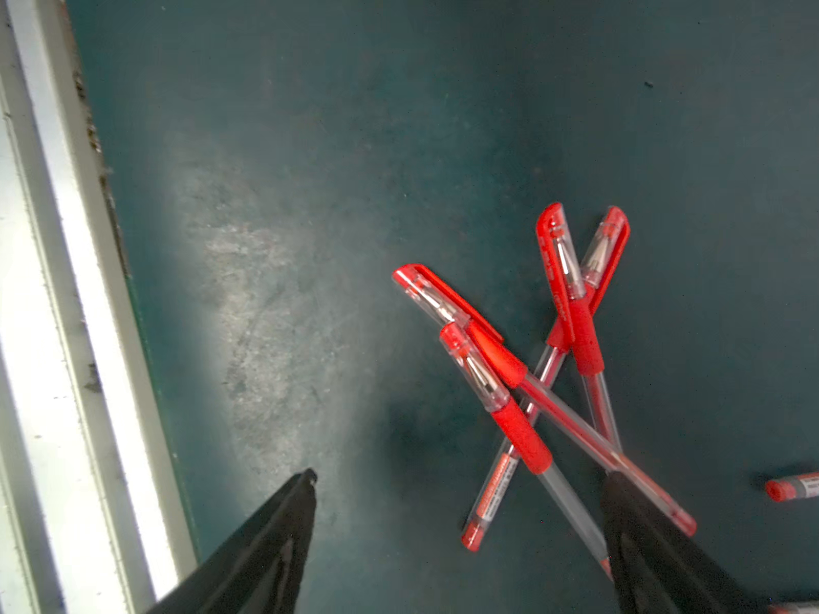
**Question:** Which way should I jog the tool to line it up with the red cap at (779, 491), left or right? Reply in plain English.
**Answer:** right

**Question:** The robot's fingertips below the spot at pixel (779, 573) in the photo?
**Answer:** No.

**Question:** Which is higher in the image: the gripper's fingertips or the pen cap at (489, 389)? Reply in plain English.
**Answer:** The pen cap at (489, 389) is higher in the image.

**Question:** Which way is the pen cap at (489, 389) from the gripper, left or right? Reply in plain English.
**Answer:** Right for the pen cap at (489, 389).

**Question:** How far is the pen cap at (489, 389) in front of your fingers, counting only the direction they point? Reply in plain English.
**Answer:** Roughly 2.2 inches.

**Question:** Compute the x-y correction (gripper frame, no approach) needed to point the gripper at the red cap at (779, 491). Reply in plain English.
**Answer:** You'd move 6.1 inches to the right and 2.4 inches down.

